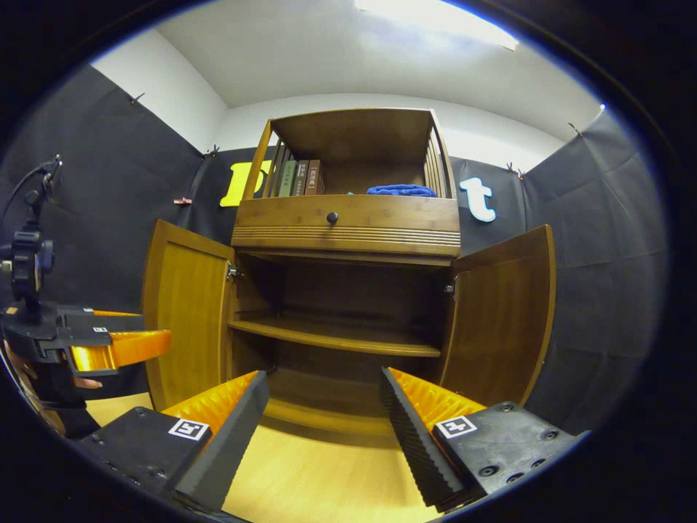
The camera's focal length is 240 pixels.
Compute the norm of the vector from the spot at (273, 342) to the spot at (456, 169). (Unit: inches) Roughly 52.0 inches
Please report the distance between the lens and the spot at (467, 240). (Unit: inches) Roughly 39.8 inches
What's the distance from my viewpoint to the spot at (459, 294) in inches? Roughly 16.6 inches
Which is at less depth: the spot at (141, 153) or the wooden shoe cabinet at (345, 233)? The wooden shoe cabinet at (345, 233)
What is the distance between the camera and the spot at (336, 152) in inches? Roughly 35.3 inches
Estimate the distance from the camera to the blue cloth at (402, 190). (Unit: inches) Roughly 23.4 inches
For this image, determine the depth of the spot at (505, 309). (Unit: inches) Roughly 10.3 inches
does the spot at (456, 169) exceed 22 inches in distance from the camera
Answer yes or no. Yes
